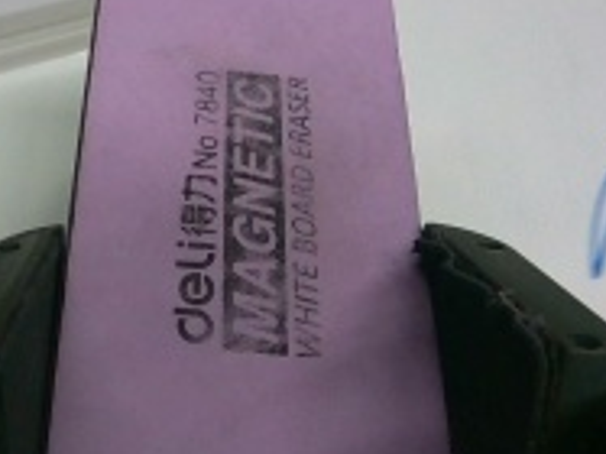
Of pixel (539, 413) and pixel (335, 131), which one is farther from the camera? Answer: pixel (335, 131)
What's the z-distance of the eraser located at (241, 274) from the camera? Answer in inches. Answer: 3.3
Please report the distance between the lens and pixel (361, 8). Answer in inches. Answer: 4.3
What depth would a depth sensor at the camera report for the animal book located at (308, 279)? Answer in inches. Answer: Can't see any animal book.
